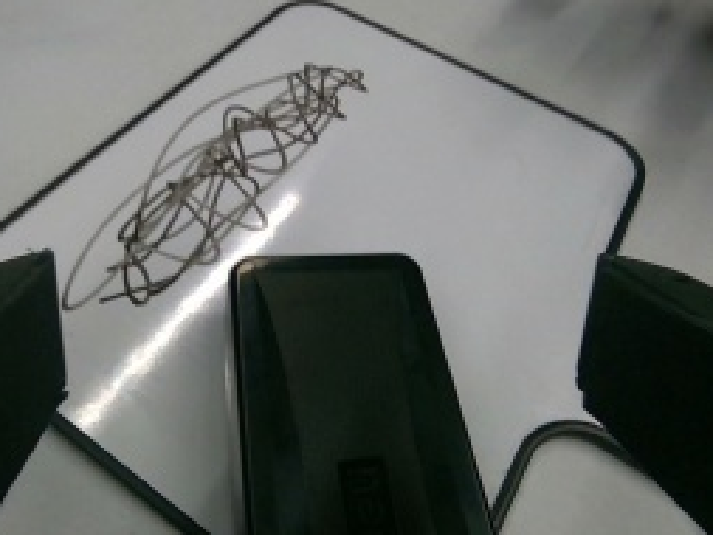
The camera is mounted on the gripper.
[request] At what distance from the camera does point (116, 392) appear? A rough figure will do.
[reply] 154 millimetres
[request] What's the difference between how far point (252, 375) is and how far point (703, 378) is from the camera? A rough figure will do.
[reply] 49 millimetres
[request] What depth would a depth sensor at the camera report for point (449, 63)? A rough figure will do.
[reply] 259 millimetres
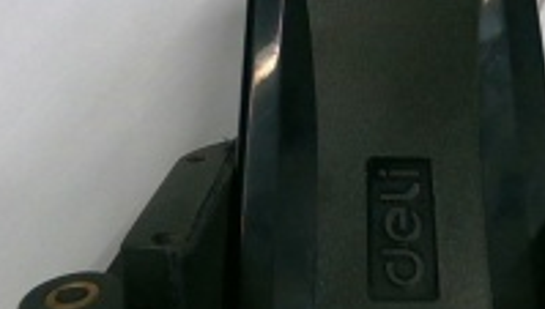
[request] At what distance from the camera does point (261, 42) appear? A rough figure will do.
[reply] 87 millimetres
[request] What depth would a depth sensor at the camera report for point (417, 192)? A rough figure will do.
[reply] 77 millimetres
